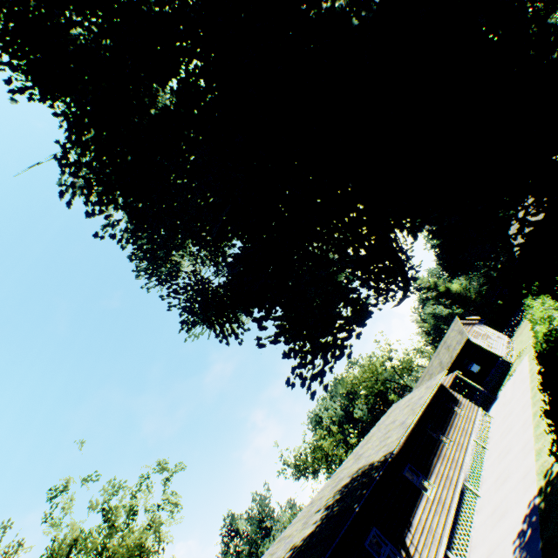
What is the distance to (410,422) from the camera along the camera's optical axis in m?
17.6

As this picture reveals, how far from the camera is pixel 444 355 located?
112 feet

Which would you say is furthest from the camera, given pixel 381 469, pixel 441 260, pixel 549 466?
pixel 441 260

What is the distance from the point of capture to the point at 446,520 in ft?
44.5

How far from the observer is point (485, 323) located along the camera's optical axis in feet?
248

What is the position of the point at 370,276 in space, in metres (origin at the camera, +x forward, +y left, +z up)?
(13.94, -4.55, 0.11)

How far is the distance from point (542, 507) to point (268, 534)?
9122cm

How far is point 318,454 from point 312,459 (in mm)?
1763

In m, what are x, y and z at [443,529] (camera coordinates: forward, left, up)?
(13.12, -7.73, -11.79)

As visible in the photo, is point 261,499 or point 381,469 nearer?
point 381,469

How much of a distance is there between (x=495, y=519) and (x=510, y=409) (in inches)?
415

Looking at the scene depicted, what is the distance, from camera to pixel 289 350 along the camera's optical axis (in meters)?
15.6

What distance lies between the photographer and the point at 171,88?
32.4 ft

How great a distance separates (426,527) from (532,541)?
526 cm

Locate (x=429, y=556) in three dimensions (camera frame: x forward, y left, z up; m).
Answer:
(11.87, -6.40, -11.81)

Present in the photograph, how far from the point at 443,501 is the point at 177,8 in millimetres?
25009

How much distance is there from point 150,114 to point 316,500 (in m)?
21.3

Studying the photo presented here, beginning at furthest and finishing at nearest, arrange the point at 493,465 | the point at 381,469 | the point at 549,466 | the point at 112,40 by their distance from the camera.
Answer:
the point at 493,465
the point at 381,469
the point at 549,466
the point at 112,40

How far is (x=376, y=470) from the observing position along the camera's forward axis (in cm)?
1385

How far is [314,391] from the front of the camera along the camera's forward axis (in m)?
12.7

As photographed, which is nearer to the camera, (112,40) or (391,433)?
(112,40)

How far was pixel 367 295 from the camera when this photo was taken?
50.9ft

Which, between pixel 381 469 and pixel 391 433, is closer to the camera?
pixel 381 469
